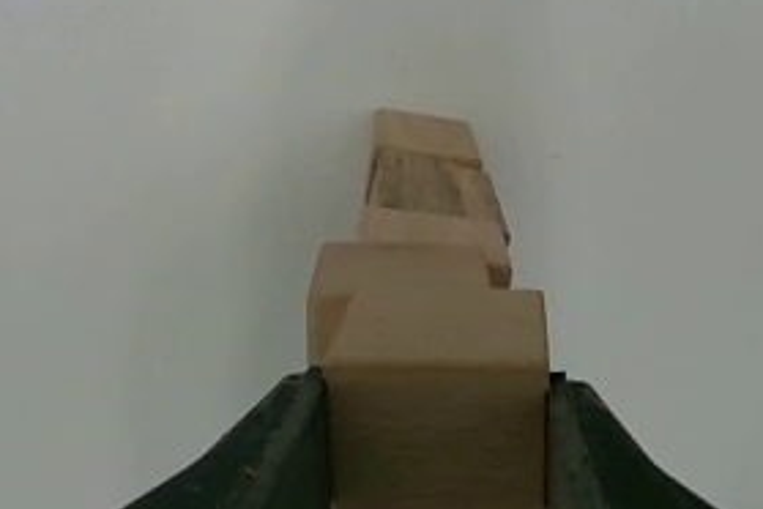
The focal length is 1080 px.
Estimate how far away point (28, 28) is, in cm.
32.0
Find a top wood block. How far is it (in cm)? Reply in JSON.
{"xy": [419, 132], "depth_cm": 30.9}
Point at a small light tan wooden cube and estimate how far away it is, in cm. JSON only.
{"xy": [348, 269], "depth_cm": 17.6}
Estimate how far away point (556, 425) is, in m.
0.132
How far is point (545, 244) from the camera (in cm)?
35.5
